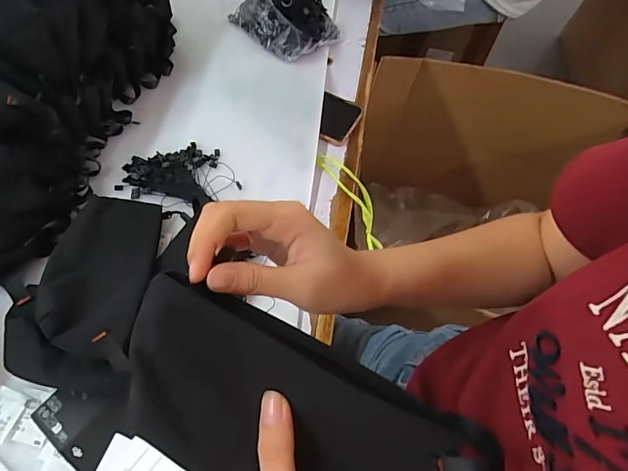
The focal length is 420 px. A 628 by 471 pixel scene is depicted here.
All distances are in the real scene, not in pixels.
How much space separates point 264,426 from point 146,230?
0.293 meters

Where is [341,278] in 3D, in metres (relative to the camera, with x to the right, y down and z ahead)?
(0.015, 0.025, 0.262)

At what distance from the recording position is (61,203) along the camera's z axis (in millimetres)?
443

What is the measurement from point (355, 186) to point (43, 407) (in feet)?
1.370

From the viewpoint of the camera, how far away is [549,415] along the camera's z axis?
25.3cm

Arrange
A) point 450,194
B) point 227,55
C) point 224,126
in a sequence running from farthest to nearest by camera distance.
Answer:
point 450,194 > point 227,55 > point 224,126

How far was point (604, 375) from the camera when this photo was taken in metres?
0.231

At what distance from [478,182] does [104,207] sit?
1.034m

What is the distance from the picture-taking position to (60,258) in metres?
0.373

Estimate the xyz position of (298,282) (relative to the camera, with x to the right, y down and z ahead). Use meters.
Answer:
(-0.010, 0.027, 0.247)

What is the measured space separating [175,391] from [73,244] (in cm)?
25.7

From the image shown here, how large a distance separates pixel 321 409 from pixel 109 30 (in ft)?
1.659

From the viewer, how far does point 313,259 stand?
0.825 feet

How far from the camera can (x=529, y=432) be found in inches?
11.20

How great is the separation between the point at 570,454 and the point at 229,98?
51.8 centimetres

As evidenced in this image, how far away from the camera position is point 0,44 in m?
0.390

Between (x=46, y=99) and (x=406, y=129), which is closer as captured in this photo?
(x=46, y=99)

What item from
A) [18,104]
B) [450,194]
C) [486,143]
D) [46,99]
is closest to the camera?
[18,104]

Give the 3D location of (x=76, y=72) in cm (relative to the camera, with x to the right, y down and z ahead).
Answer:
(-27.3, -18.7, 43.8)

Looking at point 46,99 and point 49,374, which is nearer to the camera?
point 49,374

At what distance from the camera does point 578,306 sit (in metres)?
0.257

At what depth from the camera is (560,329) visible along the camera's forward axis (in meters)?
0.261

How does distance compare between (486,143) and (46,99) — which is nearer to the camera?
(46,99)
